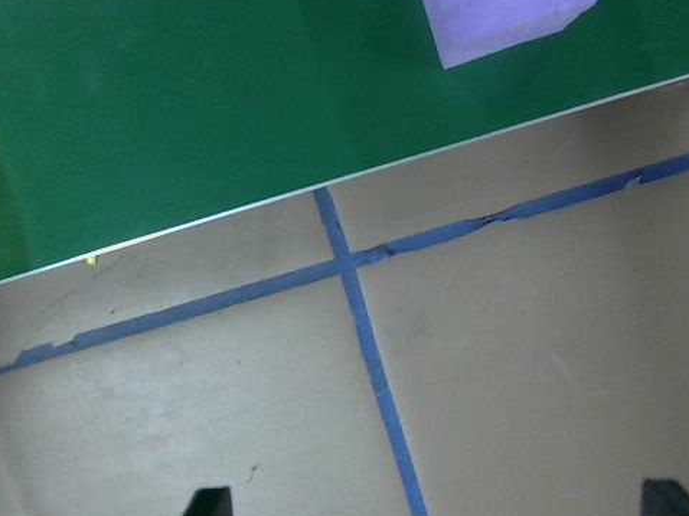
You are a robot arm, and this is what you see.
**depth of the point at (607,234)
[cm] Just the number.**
40.0

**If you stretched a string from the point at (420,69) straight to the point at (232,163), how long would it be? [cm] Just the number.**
10.3

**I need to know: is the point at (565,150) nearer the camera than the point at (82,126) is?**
no

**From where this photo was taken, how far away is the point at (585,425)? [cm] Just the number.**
42.0

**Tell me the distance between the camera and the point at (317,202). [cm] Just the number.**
40.9

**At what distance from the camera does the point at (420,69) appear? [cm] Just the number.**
32.2

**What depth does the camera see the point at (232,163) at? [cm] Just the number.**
33.6

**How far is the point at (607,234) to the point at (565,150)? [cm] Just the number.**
5.8

